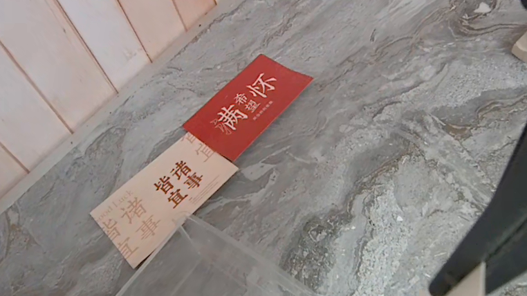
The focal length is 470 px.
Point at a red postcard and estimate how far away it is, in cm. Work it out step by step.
Location: (238, 114)
Endpoints: (207, 144), (284, 67)
Span in pixels = √((284 − 207)² + (144 − 67)²) = 109 px
Physical span ≈ 13.2 cm
Distance from the camera = focal length × physical span ÷ span in pixels = 470 × 13.2 ÷ 109 = 56.9 cm
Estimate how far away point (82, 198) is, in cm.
51.1
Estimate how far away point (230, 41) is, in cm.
62.2
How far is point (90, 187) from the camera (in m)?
0.518
